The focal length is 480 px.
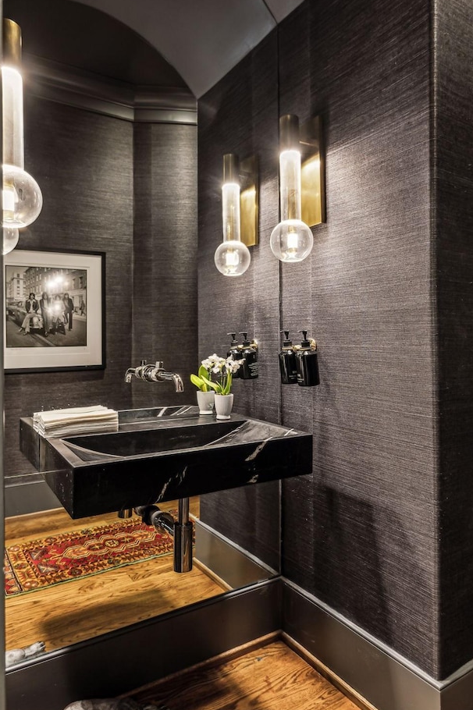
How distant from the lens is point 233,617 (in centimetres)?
185

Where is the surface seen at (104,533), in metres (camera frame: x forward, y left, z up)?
(1.64, 0.45, -0.61)

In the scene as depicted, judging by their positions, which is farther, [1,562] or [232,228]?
[232,228]

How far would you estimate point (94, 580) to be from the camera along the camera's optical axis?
5.32ft

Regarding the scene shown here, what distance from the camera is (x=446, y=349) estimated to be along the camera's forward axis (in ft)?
4.59

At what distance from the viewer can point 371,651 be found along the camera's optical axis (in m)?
1.56

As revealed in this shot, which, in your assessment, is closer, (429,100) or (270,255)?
(429,100)

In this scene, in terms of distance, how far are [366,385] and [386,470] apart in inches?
11.0

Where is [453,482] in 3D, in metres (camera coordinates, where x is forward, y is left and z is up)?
(1.42, -0.65, -0.38)

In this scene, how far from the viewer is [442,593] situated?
138 centimetres

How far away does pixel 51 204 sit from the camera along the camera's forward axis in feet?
5.01

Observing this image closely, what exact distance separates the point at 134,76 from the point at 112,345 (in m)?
0.95

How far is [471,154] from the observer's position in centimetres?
145

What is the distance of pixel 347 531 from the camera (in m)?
1.67

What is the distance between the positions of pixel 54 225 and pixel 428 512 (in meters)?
1.45

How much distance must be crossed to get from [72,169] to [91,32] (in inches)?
20.3

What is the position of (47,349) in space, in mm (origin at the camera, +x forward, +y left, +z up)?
(1526, 602, 19)

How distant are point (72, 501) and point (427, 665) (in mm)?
1127

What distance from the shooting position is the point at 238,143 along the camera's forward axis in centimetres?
201

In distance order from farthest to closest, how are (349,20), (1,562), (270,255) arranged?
(270,255) > (349,20) > (1,562)

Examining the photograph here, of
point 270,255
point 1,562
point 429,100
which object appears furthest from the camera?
point 270,255

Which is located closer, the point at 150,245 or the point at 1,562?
the point at 1,562

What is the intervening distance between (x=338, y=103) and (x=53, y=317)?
1231 mm
